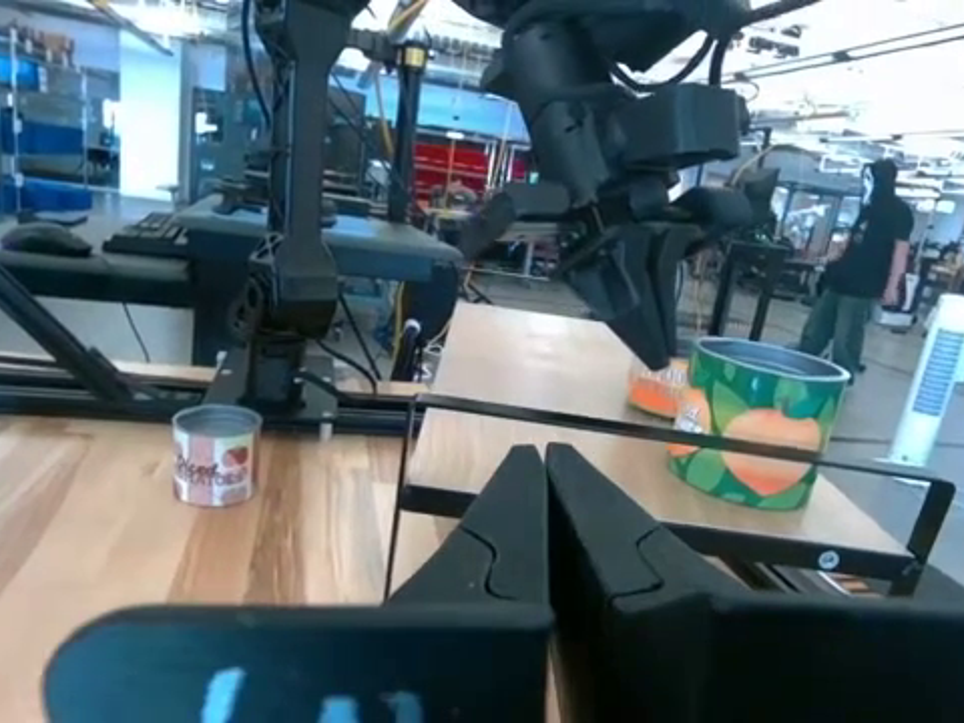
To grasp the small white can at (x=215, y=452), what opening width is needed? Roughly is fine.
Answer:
Roughly 6 centimetres.
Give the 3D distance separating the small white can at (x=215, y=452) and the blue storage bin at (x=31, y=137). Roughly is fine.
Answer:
Roughly 467 centimetres.
